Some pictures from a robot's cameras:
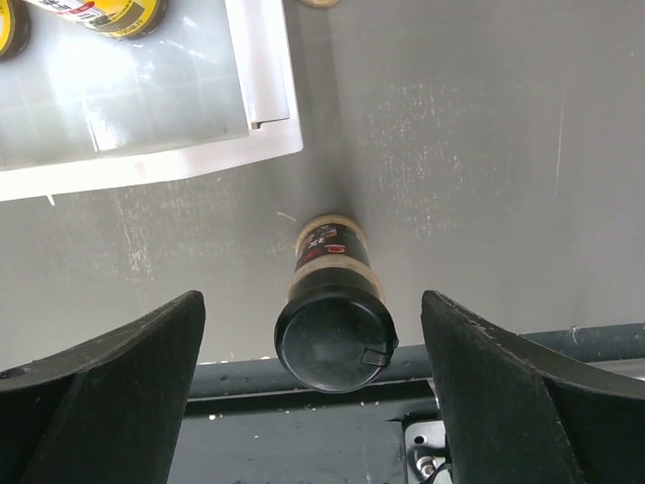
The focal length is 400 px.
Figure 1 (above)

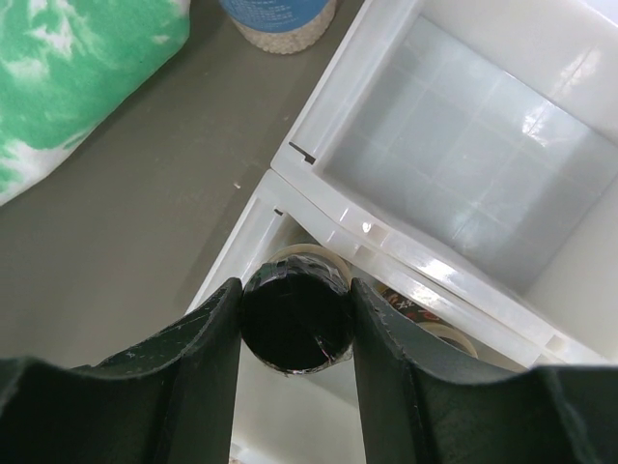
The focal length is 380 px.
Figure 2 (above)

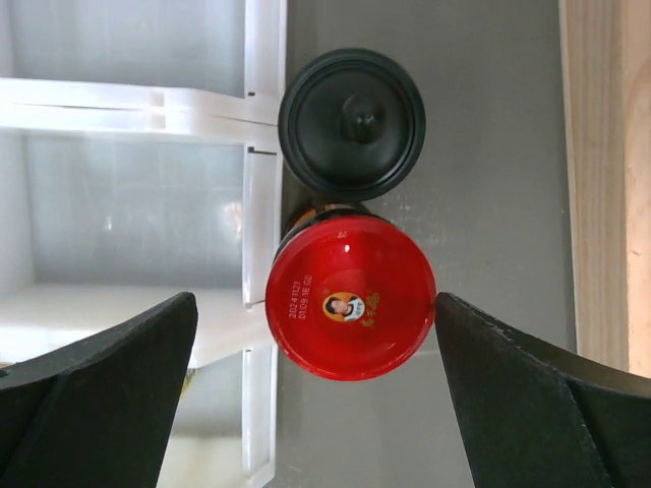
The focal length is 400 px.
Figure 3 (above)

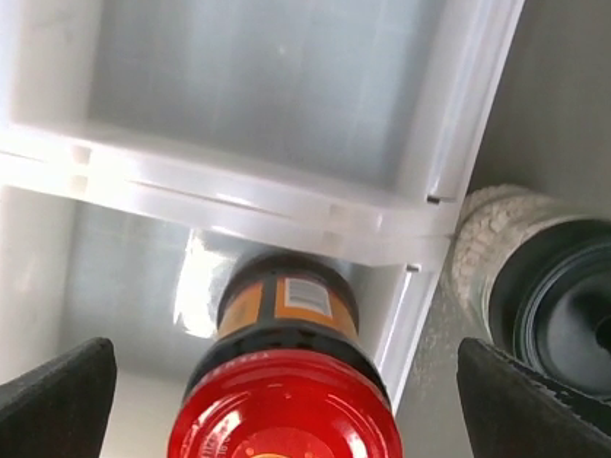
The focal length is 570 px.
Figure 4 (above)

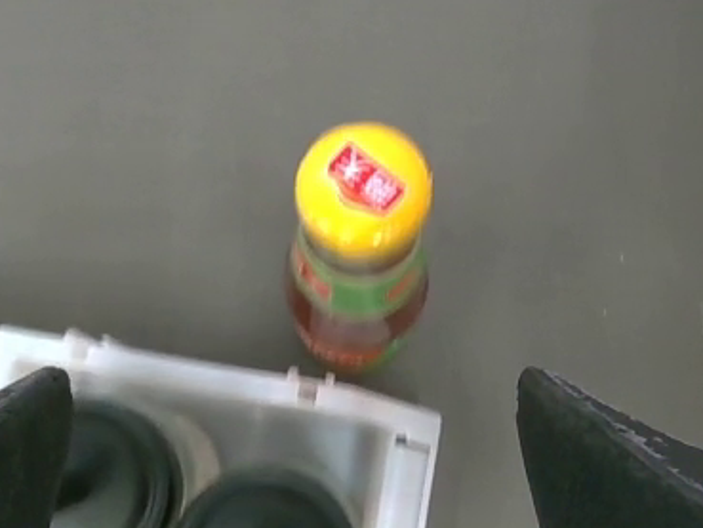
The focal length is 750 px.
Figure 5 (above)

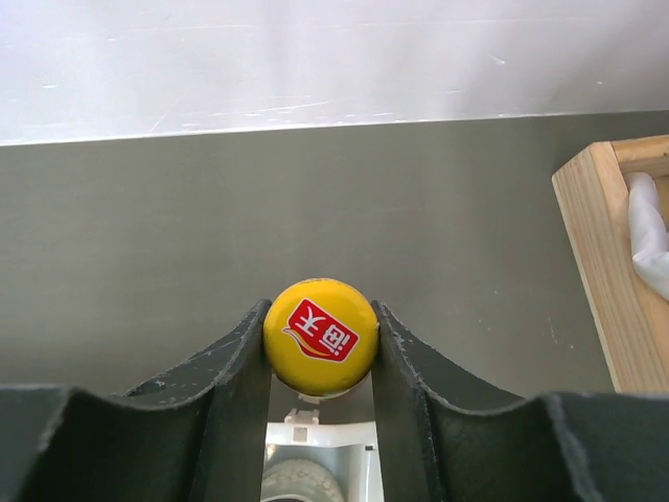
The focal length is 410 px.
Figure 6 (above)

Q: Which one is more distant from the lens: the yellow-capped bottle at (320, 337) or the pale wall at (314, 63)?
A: the pale wall
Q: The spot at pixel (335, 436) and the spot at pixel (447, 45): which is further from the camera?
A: the spot at pixel (447, 45)
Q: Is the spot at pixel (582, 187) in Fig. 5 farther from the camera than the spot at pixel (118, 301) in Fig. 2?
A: yes
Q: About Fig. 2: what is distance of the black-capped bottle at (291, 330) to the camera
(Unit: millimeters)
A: 128mm
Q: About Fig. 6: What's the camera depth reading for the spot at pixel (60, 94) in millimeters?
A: 282mm
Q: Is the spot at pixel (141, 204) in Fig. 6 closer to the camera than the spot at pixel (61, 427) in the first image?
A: no
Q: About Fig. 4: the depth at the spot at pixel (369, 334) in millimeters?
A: 254mm
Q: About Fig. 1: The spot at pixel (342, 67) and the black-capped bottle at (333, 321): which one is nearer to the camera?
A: the black-capped bottle at (333, 321)
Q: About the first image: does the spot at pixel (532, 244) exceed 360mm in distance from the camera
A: no
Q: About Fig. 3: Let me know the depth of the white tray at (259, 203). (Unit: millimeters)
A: 236mm
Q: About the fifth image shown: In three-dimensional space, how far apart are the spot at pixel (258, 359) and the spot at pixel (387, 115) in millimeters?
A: 141mm
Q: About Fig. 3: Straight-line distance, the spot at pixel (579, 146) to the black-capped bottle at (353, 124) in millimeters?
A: 214mm
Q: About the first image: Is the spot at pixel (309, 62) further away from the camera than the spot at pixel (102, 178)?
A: yes
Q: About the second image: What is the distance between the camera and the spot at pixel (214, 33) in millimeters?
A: 211mm
